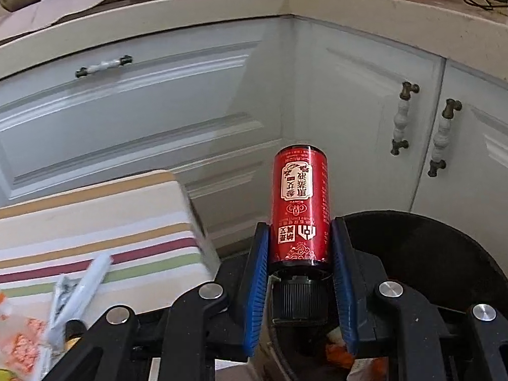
Question: From the camera's view, to reach the red bottle, which way must the black trash bin seen at (422, 252) travel horizontally?
Answer: left

Question: Is the red bottle supposed to come closer to the camera or go farther from the camera to get to the black trash bin seen at (422, 252)?
Answer: farther

Question: Is the width of the red bottle under 35 millimetres? Yes or no?
Answer: yes

